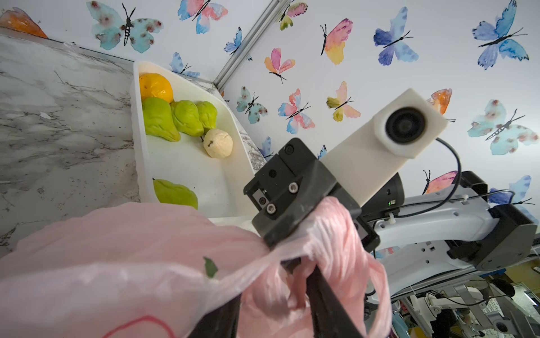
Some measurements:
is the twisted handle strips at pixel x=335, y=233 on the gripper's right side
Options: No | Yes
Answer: Yes
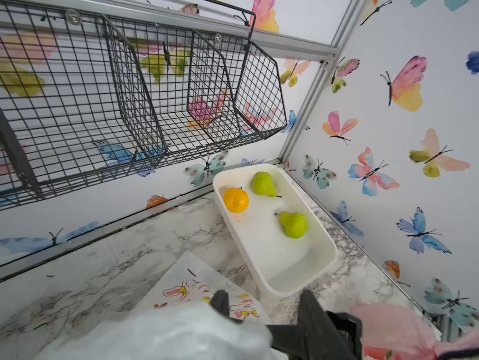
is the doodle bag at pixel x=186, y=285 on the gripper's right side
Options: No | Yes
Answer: No
